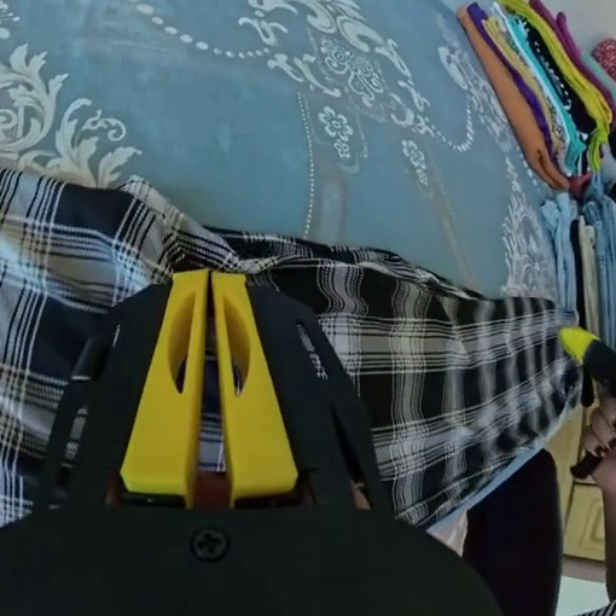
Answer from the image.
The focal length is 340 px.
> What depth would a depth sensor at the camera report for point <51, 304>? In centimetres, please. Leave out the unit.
16.3
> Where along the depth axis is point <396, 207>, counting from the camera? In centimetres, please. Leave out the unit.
38.2
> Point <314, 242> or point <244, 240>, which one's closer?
point <244, 240>
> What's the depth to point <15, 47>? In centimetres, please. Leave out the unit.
15.9
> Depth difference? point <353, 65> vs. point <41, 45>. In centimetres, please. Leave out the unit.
22.1
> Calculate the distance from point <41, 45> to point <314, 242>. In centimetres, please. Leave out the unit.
31.0
